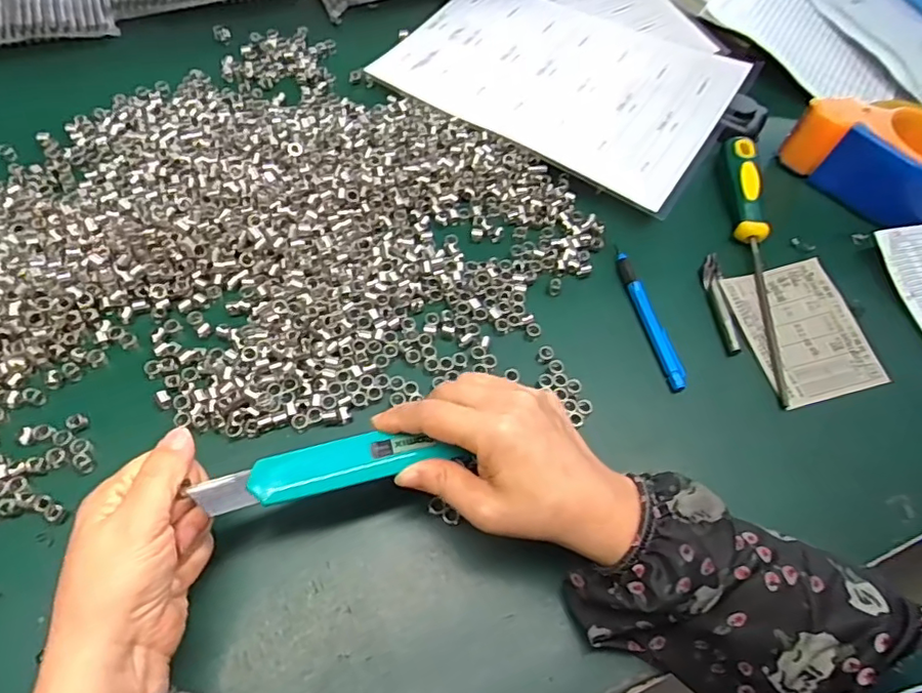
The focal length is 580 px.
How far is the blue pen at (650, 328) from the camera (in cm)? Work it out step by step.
Edge pixels: (618, 251), (682, 390)
Actual size parallel to the image plane ≈ 11.2 cm
Apparent size = sqrt((682 - 618)^2 + (390 - 251)^2) = 153 px
Depth = focal length * actual size / apparent size = 580 * 11.2 / 153 = 42.5 cm
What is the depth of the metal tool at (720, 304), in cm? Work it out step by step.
Edge pixels: (705, 257), (733, 356)
Actual size parallel to the image plane ≈ 7.7 cm
Apparent size = sqrt((733 - 705)^2 + (356 - 257)^2) = 103 px
Depth = focal length * actual size / apparent size = 580 * 7.7 / 103 = 43.4 cm
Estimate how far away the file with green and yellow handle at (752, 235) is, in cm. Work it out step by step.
Edge pixels: (738, 136), (784, 409)
Actual size parallel to the image plane ≈ 21.4 cm
Apparent size = sqrt((784 - 738)^2 + (409 - 136)^2) = 277 px
Depth = focal length * actual size / apparent size = 580 * 21.4 / 277 = 44.8 cm
